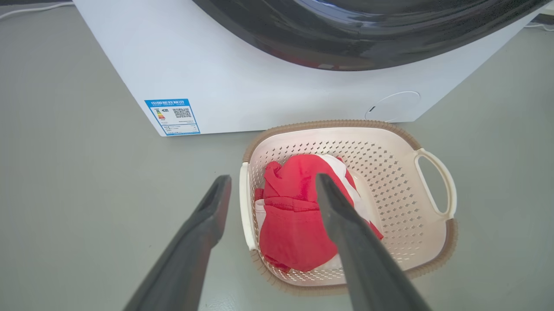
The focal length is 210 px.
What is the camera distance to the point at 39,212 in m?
0.372

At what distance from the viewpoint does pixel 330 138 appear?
0.401 metres

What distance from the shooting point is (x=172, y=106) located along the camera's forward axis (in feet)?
1.230

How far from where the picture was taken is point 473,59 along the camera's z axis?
0.375 metres

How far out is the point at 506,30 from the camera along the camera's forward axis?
31.4 centimetres
